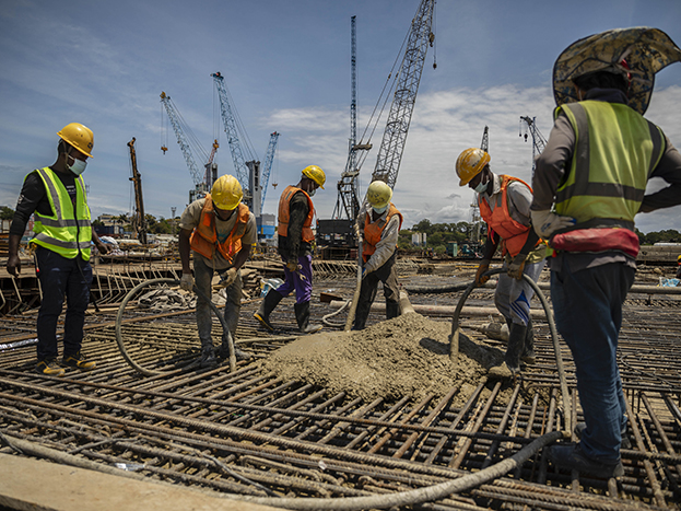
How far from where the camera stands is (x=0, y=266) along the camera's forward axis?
10088mm

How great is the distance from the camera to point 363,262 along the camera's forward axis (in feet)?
15.5

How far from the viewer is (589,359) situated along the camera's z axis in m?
1.60

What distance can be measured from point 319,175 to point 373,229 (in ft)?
2.94

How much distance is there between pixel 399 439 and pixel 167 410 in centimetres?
135

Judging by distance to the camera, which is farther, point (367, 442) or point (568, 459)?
point (367, 442)

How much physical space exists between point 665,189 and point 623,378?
5.51 ft

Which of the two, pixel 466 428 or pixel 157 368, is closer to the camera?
pixel 466 428

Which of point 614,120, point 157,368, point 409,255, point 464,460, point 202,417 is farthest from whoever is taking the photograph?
point 409,255

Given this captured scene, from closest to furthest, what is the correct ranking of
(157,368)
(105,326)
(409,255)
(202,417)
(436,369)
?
(202,417) → (436,369) → (157,368) → (105,326) → (409,255)

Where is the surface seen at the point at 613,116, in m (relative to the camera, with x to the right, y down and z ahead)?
(1.06, -0.54, 1.57)

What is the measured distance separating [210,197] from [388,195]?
6.02ft

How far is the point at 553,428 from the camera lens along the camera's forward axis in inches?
81.0

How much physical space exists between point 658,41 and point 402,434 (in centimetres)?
208

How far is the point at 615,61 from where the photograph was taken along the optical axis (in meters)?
1.64

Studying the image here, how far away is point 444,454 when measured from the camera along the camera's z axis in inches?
76.2

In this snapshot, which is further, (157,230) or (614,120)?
(157,230)

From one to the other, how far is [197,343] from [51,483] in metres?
2.67

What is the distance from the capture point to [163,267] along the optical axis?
11.9 m

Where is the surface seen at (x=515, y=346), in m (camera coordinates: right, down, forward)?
(1.22, 0.63, 2.84)

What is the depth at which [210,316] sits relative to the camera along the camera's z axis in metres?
3.57

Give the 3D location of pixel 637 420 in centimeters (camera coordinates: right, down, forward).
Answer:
(163, 91, 222)

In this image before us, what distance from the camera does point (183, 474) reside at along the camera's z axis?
1.55 m
